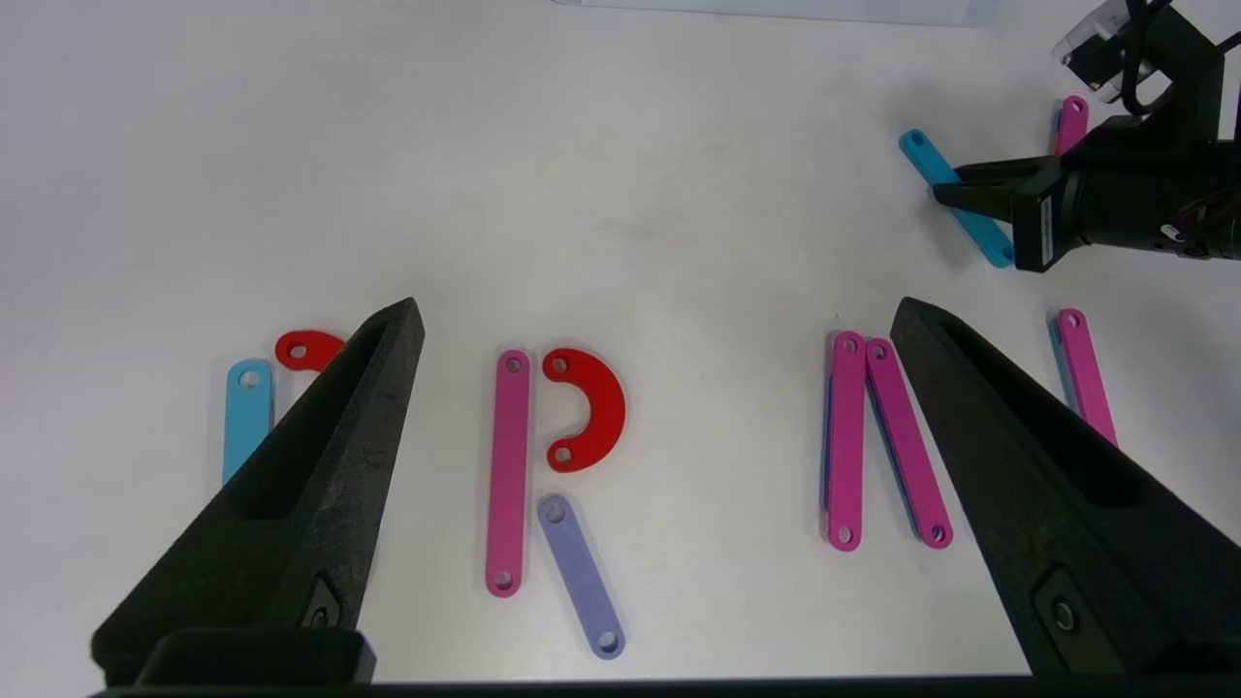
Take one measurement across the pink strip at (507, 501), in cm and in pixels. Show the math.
Physical span ~ 12.9 cm
Edge pixels: (502, 597), (515, 350)
Span in pixels = sqrt((515 - 502)**2 + (597 - 350)**2) = 247 px
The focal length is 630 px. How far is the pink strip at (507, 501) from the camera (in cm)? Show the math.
Distance = focal length * physical span / span in pixels = 630 * 12.9 / 247 = 32.9 cm
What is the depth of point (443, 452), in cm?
33.4
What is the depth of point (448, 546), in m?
0.323
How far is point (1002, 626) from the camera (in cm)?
37.0
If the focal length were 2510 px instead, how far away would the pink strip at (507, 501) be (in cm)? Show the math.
Distance = focal length * physical span / span in pixels = 2510 * 12.9 / 247 = 131.1 cm
